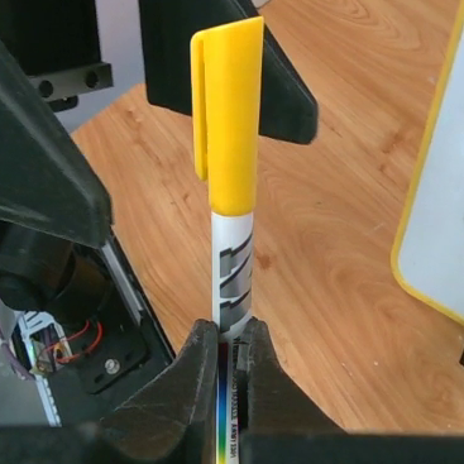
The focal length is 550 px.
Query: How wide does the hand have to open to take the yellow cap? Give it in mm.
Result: 14 mm
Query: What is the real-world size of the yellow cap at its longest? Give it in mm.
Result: 40 mm
